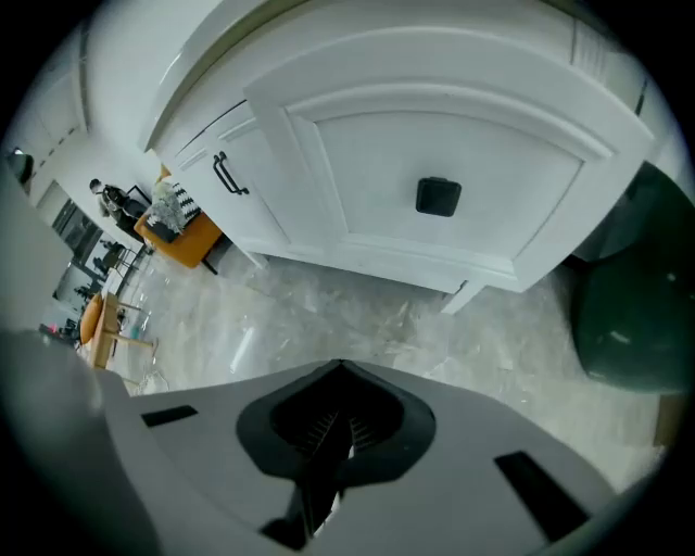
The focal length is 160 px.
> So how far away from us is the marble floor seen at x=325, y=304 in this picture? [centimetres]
about 69.4 centimetres
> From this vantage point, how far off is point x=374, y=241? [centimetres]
about 37.6 centimetres
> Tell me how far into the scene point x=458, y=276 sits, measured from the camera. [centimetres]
about 35.6 centimetres
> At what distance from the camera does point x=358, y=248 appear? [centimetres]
about 42.3 centimetres
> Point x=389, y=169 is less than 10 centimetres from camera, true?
no
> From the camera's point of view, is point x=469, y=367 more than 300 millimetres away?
yes
